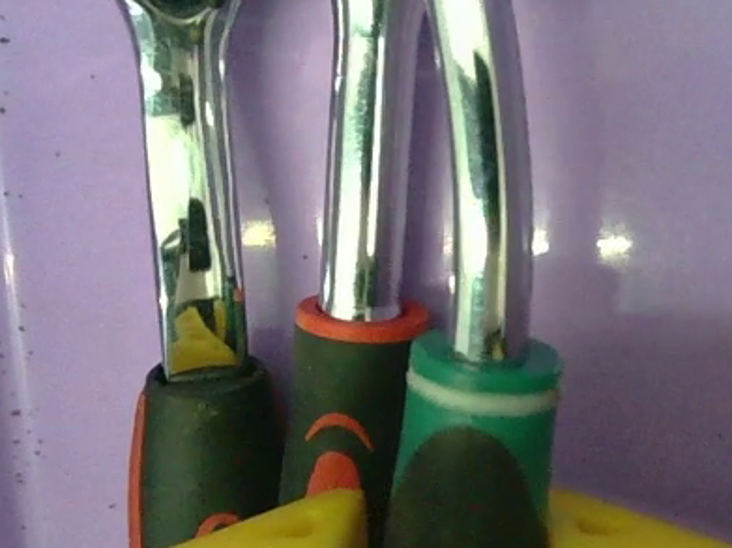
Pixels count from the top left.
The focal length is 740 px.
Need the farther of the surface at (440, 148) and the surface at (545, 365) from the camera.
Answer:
The surface at (440, 148)
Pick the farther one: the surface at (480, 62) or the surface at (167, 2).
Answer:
The surface at (167, 2)
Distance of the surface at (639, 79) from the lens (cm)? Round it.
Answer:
9 cm
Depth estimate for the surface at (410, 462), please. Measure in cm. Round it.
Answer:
7 cm
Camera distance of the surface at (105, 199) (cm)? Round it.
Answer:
13 cm
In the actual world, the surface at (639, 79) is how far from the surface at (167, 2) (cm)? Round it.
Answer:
6 cm
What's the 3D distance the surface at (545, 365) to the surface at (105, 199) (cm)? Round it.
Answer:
8 cm
